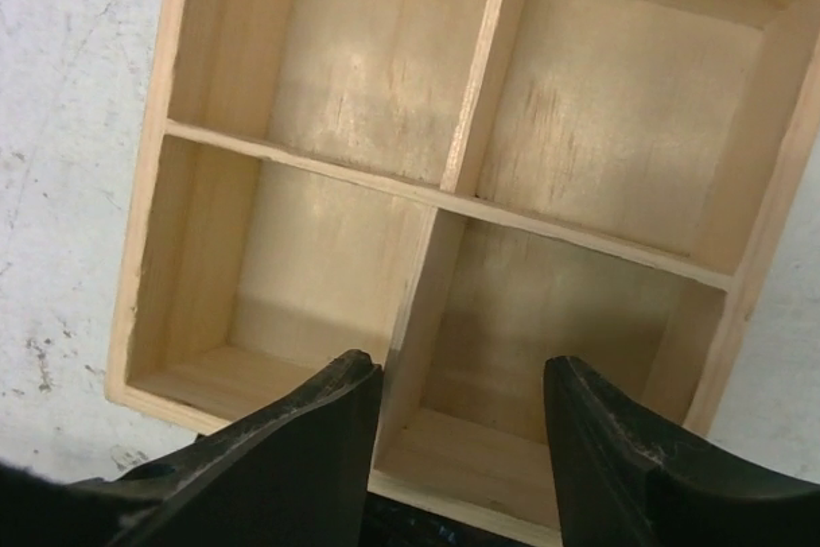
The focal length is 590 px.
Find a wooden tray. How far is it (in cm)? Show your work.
Pixel: (439, 249)
Edges: (138, 169), (766, 267)
Size in pixels = √((766 - 138)² + (267 - 169)²) = 636 px
Actual size ≈ 15.9 cm
Depth = focal length × actual size / size in pixels = 590 × 15.9 / 636 = 14.8 cm
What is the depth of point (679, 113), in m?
0.180
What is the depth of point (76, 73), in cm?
20.9
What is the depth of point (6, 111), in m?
0.216
